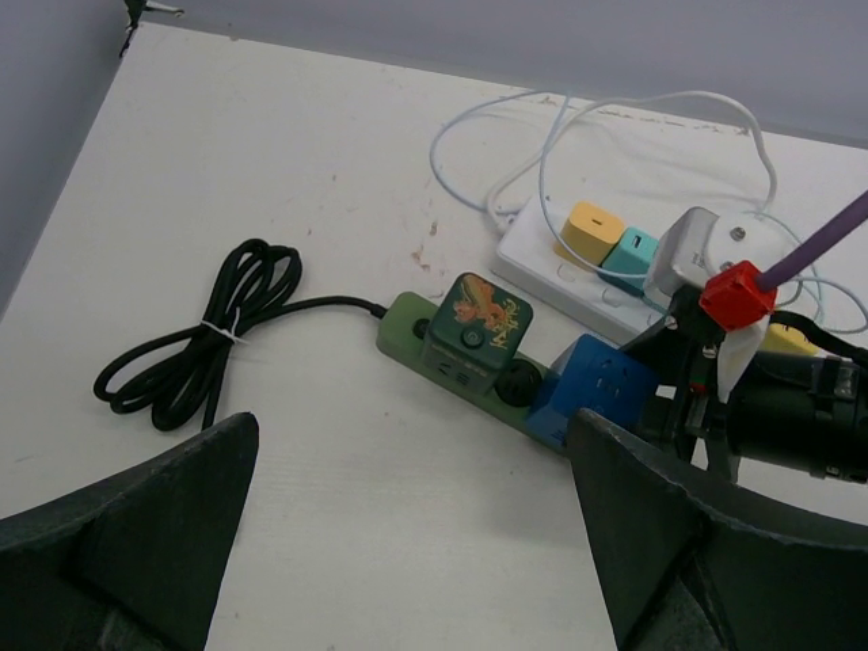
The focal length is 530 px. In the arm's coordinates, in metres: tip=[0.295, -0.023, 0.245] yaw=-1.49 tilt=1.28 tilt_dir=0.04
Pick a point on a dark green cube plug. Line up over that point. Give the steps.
Dark green cube plug: pixel (475, 332)
Where the gripper would land: (380, 511)
Error right in the image ≈ 0.051 m
Error up in the image ≈ 0.098 m
Image right, in the arm's axes = (cos(yaw), sin(yaw)) = (cos(-1.49), sin(-1.49)) = (0.081, -0.997)
Image up, in the arm's axes = (-sin(yaw), cos(yaw)) = (0.997, 0.081)
Move = error right × image right + error up × image up = 0.051 × (0.081, -0.997) + 0.098 × (0.997, 0.081) = (0.102, -0.043) m
New position = tip + move = (0.295, -0.023) + (0.102, -0.043) = (0.397, -0.066) m
Distance to move = √(0.102² + (-0.043)²) = 0.111 m
Lined up before moving (within 0.02 m)? 0.111 ≥ 0.02, so no
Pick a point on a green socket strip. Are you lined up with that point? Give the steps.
Green socket strip: pixel (396, 339)
Where the gripper would land: (380, 511)
Error right in the image ≈ 0.006 m
Error up in the image ≈ 0.119 m
Image right, in the arm's axes = (cos(yaw), sin(yaw)) = (cos(-1.49), sin(-1.49)) = (0.081, -0.997)
Image up, in the arm's axes = (-sin(yaw), cos(yaw)) = (0.997, 0.081)
Move = error right × image right + error up × image up = 0.006 × (0.081, -0.997) + 0.119 × (0.997, 0.081) = (0.119, 0.004) m
New position = tip + move = (0.295, -0.023) + (0.119, 0.004) = (0.414, -0.019) m
Distance to move = √(0.119² + 0.004²) = 0.119 m
Lined up (within 0.02 m)? 0.119 ≥ 0.02, so no
